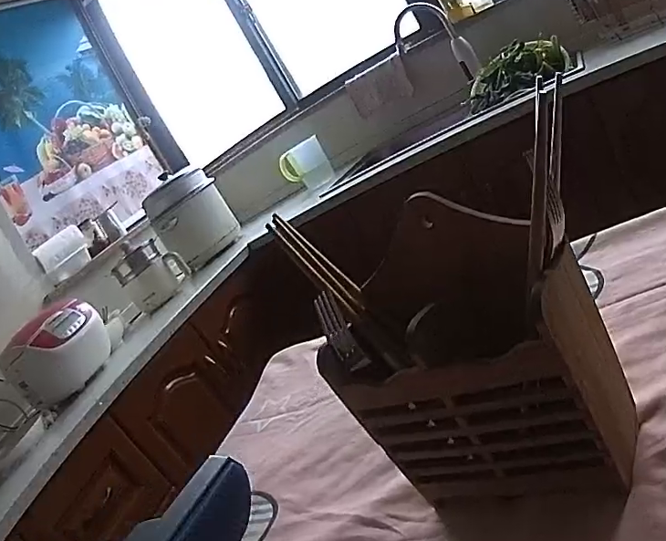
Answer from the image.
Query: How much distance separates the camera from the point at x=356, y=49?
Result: 2.084 m
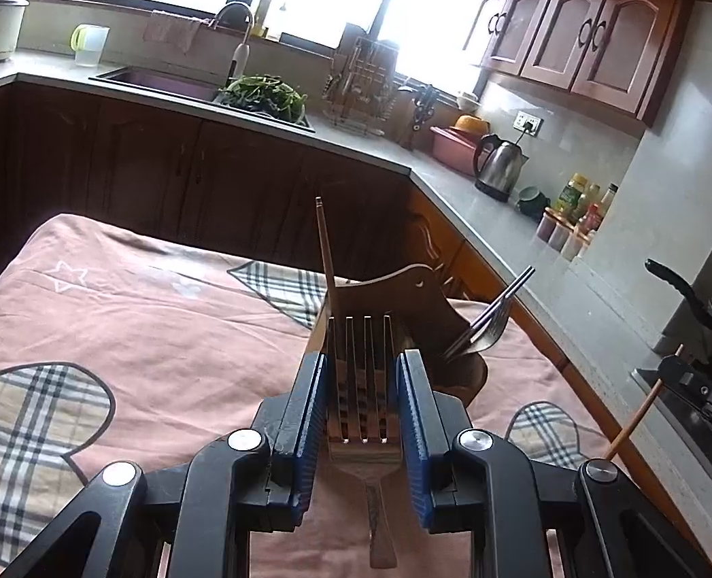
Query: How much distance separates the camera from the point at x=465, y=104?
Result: 1.914 m
